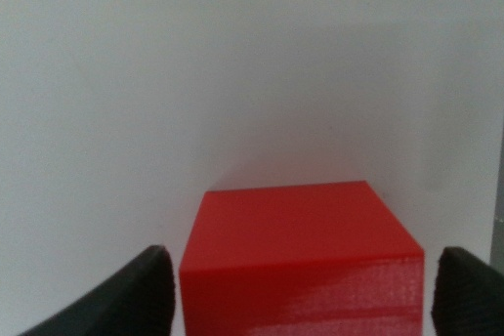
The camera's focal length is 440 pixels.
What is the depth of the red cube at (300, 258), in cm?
9.5
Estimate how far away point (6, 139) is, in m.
0.133
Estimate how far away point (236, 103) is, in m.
0.136
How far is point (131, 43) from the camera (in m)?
0.130
